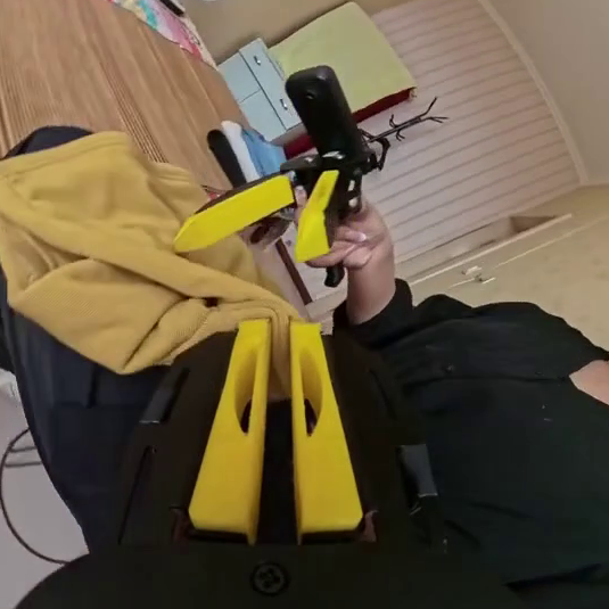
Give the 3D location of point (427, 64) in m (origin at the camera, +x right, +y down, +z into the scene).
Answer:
(1.002, -1.934, 2.079)

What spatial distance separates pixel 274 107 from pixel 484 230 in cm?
189.8

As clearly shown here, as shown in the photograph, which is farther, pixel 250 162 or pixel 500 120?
pixel 500 120

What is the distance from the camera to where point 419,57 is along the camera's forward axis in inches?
81.61

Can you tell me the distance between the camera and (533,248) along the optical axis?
142.5 cm

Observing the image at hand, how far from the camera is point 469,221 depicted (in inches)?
95.92

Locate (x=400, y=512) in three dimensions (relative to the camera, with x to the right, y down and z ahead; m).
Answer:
(0.022, 0.045, 0.060)

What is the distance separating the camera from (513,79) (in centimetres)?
195.4

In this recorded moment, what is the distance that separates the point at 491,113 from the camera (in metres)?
2.104

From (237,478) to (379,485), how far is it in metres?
0.033

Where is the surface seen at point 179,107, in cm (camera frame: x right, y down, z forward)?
(-36.3, -59.5, 81.6)

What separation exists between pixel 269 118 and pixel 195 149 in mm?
1587

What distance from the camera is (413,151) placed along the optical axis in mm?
2350

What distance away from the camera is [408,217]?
253.6cm

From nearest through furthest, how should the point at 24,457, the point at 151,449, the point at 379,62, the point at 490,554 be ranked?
the point at 151,449 → the point at 490,554 → the point at 24,457 → the point at 379,62

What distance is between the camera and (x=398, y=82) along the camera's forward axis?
6.512ft

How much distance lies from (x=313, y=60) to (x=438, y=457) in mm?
2619

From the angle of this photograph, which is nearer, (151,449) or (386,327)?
(151,449)

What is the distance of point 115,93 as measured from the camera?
54.5 centimetres

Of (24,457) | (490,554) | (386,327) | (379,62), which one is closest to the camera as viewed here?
(490,554)

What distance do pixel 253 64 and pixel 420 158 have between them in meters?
1.470

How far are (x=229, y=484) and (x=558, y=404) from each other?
1.086 feet
